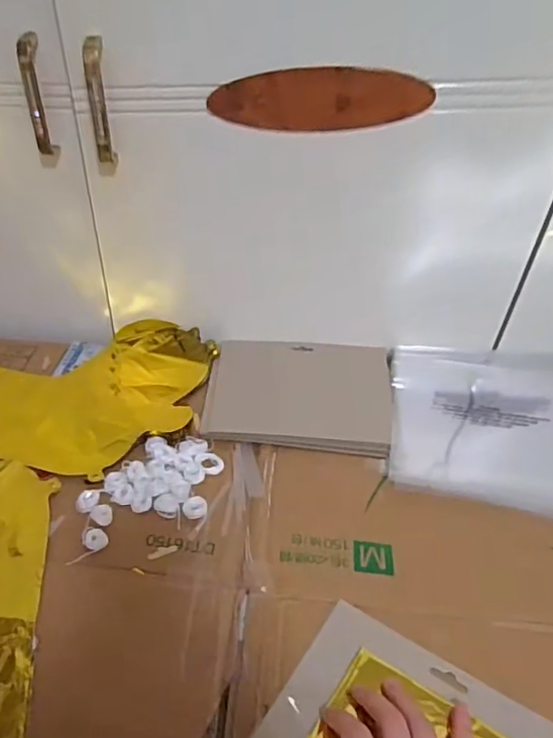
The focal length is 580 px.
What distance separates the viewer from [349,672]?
422mm

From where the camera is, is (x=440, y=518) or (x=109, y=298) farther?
(x=109, y=298)

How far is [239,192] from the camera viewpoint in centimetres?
68.7

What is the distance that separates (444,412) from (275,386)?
0.601 ft

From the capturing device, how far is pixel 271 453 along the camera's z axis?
1.952 feet

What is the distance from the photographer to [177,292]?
0.703 metres

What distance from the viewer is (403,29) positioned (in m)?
0.683

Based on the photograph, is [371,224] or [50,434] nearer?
[50,434]

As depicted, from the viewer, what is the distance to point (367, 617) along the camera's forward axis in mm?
458

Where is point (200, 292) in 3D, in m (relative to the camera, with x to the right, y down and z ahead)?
(-0.098, -0.084, 0.712)

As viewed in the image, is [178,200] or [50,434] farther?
[178,200]

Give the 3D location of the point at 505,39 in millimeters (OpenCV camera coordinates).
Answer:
(204, -297, 648)

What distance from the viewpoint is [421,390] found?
26.24 inches

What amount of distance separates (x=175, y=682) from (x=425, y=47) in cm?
65.6

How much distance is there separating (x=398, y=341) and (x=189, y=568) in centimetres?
39.2

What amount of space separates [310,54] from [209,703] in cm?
65.8

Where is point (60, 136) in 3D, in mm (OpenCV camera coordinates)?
(-227, -230, 612)

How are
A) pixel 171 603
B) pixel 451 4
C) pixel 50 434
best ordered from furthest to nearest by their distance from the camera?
pixel 451 4
pixel 50 434
pixel 171 603

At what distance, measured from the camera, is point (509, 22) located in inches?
25.37

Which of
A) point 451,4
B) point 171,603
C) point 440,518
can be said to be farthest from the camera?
point 451,4

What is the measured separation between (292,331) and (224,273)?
0.364ft

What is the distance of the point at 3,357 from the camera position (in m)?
0.703

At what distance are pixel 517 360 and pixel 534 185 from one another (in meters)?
0.184
